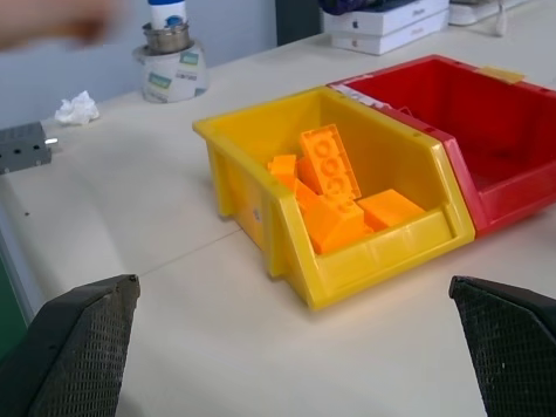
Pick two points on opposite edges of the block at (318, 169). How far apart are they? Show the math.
True span ≈ 4.1 cm
Opposite edges: (299, 176), (348, 158)
Span in the image = √((348 − 299)² + (176 − 158)²) = 52 px
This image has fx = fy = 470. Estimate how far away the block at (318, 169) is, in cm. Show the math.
Distance from the camera = focal length × true span ÷ span in the image = 470 × 4.1 ÷ 52 = 37.1 cm
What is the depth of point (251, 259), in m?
0.331
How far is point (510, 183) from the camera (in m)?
0.294
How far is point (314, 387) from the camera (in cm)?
23.5
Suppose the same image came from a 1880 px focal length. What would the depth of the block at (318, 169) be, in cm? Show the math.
Distance from the camera = focal length × true span ÷ span in the image = 1880 × 4.1 ÷ 52 = 148.2 cm
